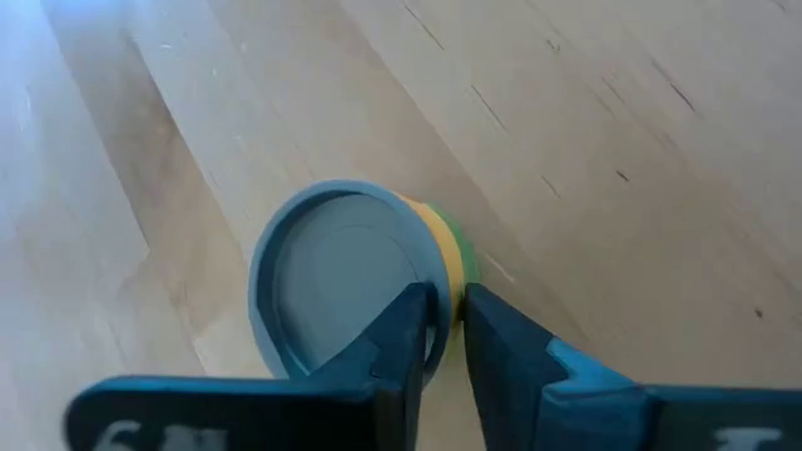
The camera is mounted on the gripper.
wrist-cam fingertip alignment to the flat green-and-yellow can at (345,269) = 2.7 centimetres left and 0.5 centimetres up
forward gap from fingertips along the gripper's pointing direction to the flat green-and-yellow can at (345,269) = 0.8 centimetres
